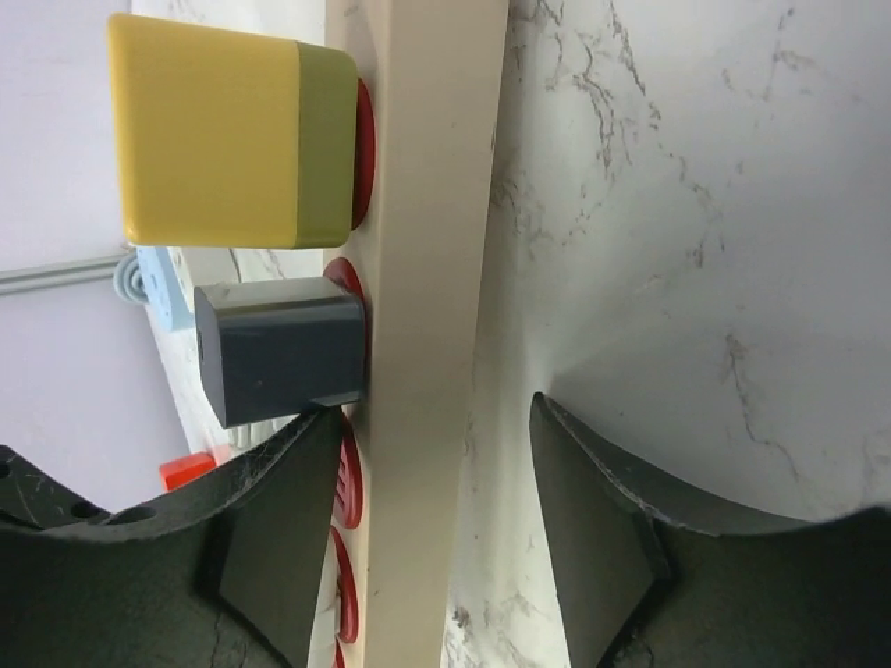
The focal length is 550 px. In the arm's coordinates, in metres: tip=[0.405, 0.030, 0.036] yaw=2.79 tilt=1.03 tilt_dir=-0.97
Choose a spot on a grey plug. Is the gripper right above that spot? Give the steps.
Grey plug: pixel (279, 348)
Going straight down, the gripper lands at: (436, 411)
Error right in the image: about -0.001 m
Error up in the image: about 0.028 m
Image right, in the arm's axes = (cos(yaw), sin(yaw)) = (cos(2.79), sin(2.79)) = (-0.939, 0.344)
Image up, in the arm's axes = (-sin(yaw), cos(yaw)) = (-0.344, -0.939)
Move = error right * image right + error up * image up = -0.001 * (-0.939, 0.344) + 0.028 * (-0.344, -0.939) = (-0.009, -0.027) m
New position = tip + move = (0.405, 0.030) + (-0.009, -0.027) = (0.396, 0.003) m
Length of the move = sqrt((-0.009)^2 + (-0.027)^2) = 0.028 m
Lined up (within 0.02 m)? 0.028 >= 0.02, so no
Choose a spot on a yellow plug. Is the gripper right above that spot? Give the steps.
Yellow plug: pixel (231, 132)
Going straight down, the gripper lands at: (436, 411)
Error right in the image: about -0.006 m
Error up in the image: about 0.071 m
Image right, in the arm's axes = (cos(yaw), sin(yaw)) = (cos(2.79), sin(2.79)) = (-0.939, 0.344)
Image up, in the arm's axes = (-sin(yaw), cos(yaw)) = (-0.344, -0.939)
Move = error right * image right + error up * image up = -0.006 * (-0.939, 0.344) + 0.071 * (-0.344, -0.939) = (-0.019, -0.069) m
New position = tip + move = (0.405, 0.030) + (-0.019, -0.069) = (0.386, -0.039) m
Length of the move = sqrt((-0.019)^2 + (-0.069)^2) = 0.072 m
Lined up (within 0.02 m)? 0.072 >= 0.02, so no
